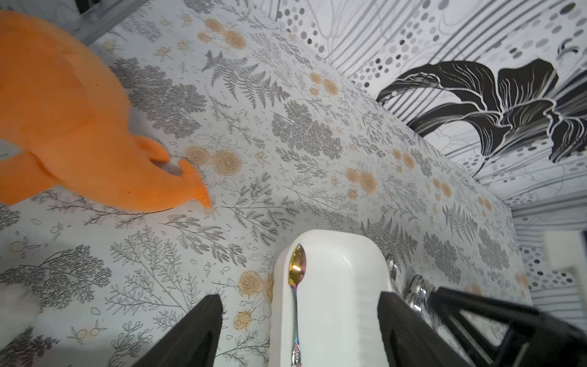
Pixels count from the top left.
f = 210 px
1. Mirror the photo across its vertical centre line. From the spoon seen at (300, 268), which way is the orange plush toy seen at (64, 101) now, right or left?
Right
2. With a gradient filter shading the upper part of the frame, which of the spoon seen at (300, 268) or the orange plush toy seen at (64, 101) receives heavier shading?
The orange plush toy
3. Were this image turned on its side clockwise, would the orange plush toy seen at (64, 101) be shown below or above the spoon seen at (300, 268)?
Above
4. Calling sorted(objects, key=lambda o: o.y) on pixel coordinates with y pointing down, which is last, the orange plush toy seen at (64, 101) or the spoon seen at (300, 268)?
The spoon
